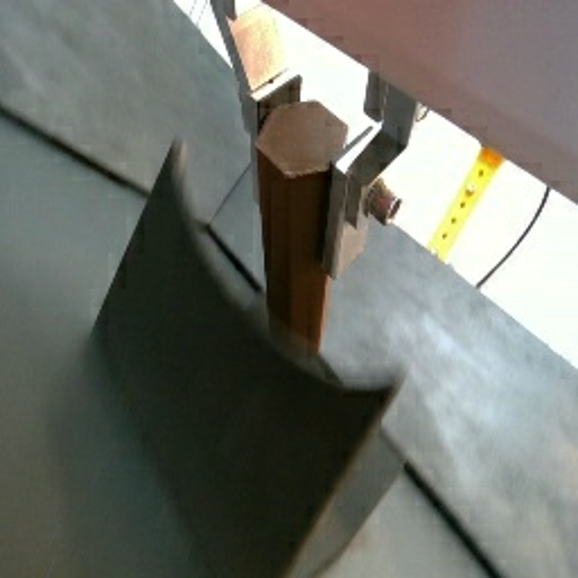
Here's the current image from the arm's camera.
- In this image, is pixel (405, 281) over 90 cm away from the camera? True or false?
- false
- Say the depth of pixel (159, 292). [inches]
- 5.6 in
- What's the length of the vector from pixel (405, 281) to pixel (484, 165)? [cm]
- 19.2 cm
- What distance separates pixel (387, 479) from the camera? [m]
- 0.175 m
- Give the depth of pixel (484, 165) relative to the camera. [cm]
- 47.7 cm
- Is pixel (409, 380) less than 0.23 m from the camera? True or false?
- false
